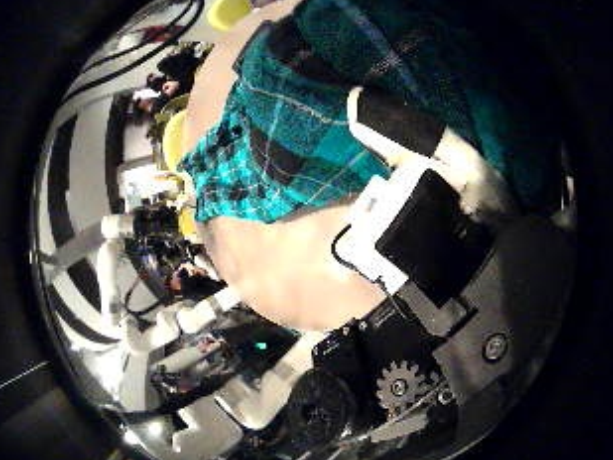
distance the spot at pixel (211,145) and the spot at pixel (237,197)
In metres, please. Around 0.148 m.
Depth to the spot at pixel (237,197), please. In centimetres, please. Somewhere near 27.6 cm.
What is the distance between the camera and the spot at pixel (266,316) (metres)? The camera is 0.411 m from the spot at pixel (266,316).
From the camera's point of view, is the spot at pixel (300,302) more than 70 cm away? No.
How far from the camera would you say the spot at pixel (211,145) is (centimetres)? Roughly 27.1 cm from the viewpoint.
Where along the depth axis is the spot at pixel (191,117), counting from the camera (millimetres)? 377 mm from the camera.
